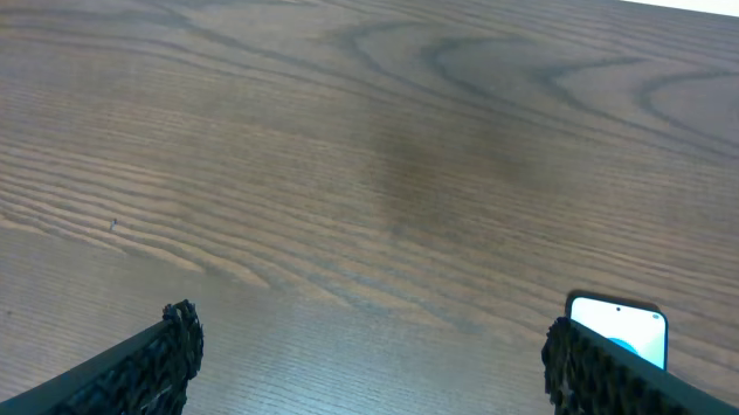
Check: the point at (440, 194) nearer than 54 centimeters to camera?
yes
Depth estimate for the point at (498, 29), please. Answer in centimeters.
about 37.7 centimeters
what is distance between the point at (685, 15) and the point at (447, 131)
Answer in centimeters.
about 26.8 centimeters
